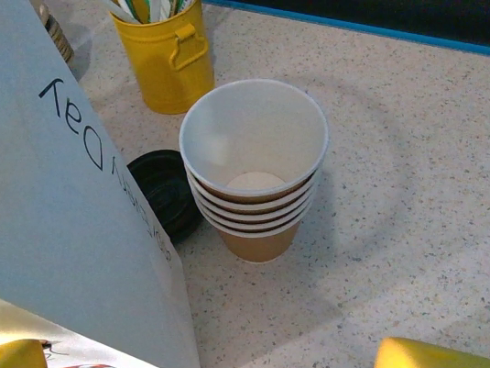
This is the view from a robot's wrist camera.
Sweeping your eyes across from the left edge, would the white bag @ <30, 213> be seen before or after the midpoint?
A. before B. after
A
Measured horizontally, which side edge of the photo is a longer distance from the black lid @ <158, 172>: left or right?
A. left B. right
B
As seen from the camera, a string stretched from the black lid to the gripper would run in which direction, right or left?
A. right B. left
A
